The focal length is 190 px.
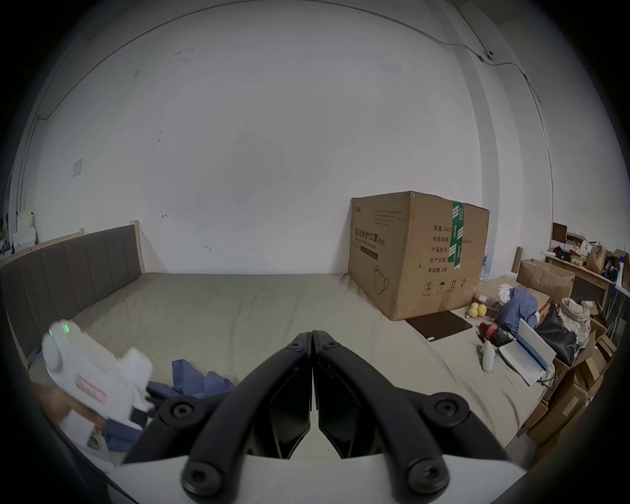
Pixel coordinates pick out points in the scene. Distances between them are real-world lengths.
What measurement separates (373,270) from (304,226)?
50.5 centimetres

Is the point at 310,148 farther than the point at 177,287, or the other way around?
the point at 310,148

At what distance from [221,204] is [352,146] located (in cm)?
89.6

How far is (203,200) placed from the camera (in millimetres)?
991

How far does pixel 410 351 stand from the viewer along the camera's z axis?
480mm

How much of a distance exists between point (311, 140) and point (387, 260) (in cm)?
83.7

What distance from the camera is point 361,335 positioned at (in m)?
0.574

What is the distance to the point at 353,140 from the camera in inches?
41.39

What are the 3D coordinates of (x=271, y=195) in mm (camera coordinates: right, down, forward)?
(-258, -338, 1060)

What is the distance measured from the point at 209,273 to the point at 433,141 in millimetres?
1936

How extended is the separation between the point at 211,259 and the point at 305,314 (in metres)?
0.764

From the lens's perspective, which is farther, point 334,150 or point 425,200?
point 334,150

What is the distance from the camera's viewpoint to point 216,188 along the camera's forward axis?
0.991 metres

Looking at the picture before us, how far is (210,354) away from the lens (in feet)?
1.413

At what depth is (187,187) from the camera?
952mm

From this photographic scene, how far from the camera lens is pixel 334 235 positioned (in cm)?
117.7

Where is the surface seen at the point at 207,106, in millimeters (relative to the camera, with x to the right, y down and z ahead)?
(-709, -962, 838)

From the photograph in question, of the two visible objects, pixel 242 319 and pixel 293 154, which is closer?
pixel 242 319

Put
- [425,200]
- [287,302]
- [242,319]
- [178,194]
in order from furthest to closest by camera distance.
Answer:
[178,194] > [287,302] > [242,319] > [425,200]

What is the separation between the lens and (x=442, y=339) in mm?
515

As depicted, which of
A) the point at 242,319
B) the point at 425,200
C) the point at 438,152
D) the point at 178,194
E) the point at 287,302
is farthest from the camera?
the point at 438,152

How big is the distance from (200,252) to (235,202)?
398 mm

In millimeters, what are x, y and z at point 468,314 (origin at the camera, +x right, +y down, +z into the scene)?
(708, 288, 640)
